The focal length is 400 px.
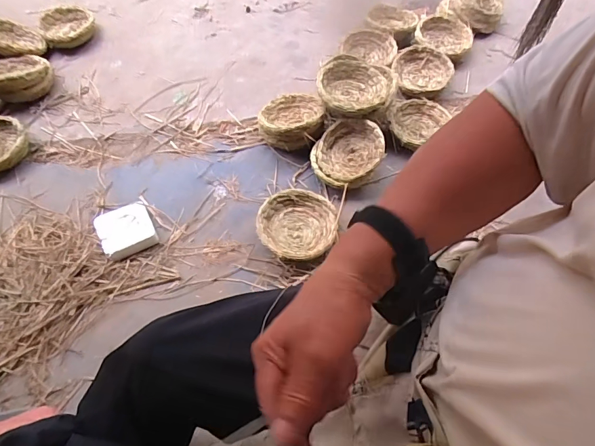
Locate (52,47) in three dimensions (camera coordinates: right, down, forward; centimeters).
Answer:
(-86.3, -61.7, 140.2)

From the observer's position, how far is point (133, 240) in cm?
97.4

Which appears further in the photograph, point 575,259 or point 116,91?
point 116,91

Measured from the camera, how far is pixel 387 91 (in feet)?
3.463

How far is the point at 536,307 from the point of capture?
0.264m

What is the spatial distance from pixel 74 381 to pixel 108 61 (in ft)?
3.413

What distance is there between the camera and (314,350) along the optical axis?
0.278 metres

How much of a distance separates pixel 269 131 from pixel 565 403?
3.110 ft

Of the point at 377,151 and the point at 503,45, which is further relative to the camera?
the point at 503,45

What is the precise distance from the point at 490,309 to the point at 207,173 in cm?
93.6

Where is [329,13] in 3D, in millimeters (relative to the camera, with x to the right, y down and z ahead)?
(117, -779, 1483)

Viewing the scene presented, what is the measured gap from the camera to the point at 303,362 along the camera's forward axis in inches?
10.94

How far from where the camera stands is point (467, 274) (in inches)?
14.52

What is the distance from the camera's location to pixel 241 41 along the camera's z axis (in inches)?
56.06

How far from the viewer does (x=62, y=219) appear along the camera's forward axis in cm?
103.4

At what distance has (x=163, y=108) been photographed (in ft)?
4.163

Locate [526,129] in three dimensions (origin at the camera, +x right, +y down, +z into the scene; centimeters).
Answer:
(19.4, -7.9, 33.7)

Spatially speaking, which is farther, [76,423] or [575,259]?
[76,423]

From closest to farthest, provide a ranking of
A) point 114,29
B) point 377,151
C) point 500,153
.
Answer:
point 500,153 < point 377,151 < point 114,29

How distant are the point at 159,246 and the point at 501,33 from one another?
132.8 cm

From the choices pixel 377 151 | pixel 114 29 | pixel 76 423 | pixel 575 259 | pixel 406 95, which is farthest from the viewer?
pixel 114 29

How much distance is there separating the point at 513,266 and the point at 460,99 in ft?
3.548

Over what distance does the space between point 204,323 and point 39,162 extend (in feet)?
3.346
